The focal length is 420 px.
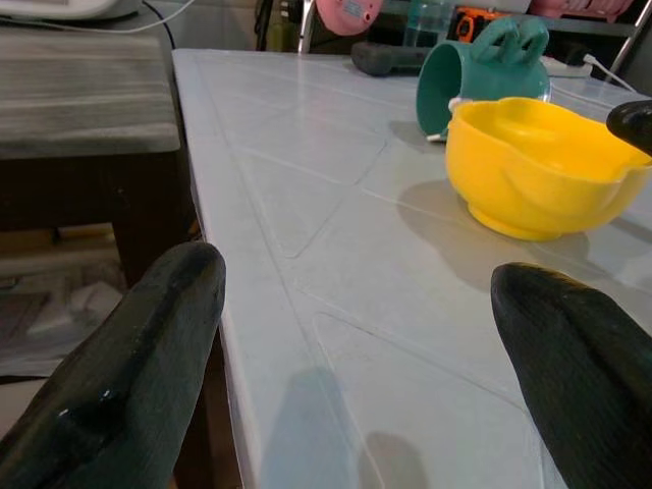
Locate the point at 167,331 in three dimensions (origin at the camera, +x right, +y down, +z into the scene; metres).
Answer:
(-0.027, 0.014, 0.066)

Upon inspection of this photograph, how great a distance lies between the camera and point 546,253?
0.768 feet

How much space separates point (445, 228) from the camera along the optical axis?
246 millimetres

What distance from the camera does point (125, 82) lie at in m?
0.427

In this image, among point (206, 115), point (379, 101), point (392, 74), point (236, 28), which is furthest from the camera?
point (236, 28)

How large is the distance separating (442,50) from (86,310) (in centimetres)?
76.9

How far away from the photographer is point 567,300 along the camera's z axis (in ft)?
0.249

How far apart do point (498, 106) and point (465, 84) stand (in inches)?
1.90

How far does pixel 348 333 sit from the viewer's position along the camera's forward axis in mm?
167

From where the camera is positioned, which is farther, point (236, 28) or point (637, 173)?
point (236, 28)

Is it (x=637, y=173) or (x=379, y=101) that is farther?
(x=379, y=101)

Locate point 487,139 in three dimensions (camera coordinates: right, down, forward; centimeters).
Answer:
(8.2, -5.5, 21.7)

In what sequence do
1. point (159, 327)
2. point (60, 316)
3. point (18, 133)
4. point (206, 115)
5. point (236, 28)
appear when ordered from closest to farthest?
point (159, 327) → point (18, 133) → point (206, 115) → point (60, 316) → point (236, 28)

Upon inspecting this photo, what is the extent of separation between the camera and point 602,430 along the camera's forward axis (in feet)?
0.208

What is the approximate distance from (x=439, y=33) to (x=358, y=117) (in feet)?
1.218

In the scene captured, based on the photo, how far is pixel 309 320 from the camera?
0.171 m

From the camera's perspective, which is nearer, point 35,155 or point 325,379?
point 325,379

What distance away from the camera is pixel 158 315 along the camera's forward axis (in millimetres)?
67

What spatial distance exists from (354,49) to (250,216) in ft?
1.457

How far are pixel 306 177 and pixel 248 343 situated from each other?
0.151m

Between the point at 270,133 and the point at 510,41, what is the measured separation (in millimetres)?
199

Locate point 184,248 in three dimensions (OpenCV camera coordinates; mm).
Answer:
(-33, 1, 92)

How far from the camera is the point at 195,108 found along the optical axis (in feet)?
1.263
